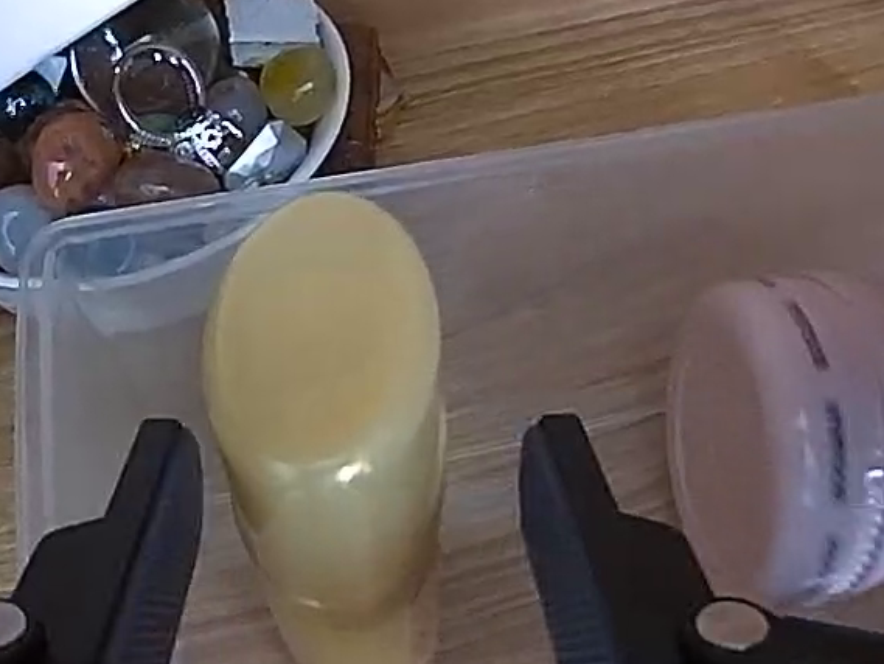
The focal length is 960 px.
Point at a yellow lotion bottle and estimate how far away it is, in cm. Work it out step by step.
Pixel: (327, 330)
Endpoints: (223, 460), (444, 448)
Span in pixels = √((444 - 223)² + (460 - 448)²) = 221 px
True span ≈ 2.2 cm
Depth = focal length · true span / span in pixels = 960 · 2.2 / 221 = 9.6 cm
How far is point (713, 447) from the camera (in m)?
0.166
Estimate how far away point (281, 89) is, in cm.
20.2
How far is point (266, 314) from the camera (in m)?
0.098
